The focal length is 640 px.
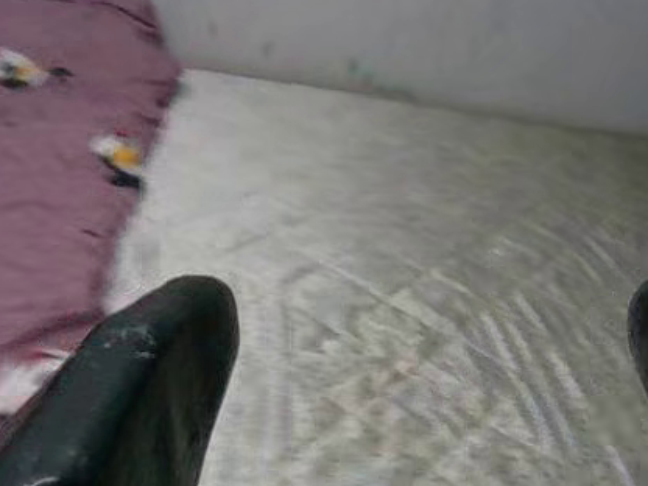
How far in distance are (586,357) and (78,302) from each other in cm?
57.4

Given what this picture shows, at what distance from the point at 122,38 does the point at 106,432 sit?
1.254 metres

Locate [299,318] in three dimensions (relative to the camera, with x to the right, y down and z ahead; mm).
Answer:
(-26, 87, 719)

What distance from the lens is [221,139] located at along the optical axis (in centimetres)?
109.6

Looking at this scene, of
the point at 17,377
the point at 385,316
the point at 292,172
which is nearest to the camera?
the point at 17,377

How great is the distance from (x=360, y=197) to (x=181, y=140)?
310 millimetres

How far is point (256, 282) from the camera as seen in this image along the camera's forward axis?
0.766 metres

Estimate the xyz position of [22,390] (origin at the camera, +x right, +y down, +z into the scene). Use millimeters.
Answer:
(-249, 123, 548)

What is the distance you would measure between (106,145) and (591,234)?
0.772 m

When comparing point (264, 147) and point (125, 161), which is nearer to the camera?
point (125, 161)

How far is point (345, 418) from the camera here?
23.63 inches

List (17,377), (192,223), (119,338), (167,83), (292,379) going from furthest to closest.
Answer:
(167,83)
(192,223)
(292,379)
(17,377)
(119,338)

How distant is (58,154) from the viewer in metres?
0.896

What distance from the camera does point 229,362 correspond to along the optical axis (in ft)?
0.345

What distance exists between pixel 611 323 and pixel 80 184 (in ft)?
2.373

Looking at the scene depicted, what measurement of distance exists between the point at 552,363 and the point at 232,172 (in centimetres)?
55.8

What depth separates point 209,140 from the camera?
1.087 meters

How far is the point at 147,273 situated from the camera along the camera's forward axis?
0.752m

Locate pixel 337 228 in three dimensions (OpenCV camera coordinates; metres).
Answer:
(0.020, -0.020, 0.909)

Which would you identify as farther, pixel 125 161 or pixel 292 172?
pixel 292 172

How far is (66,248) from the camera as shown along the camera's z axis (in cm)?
72.9

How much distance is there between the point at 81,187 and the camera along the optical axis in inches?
33.49

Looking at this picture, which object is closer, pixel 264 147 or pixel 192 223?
pixel 192 223
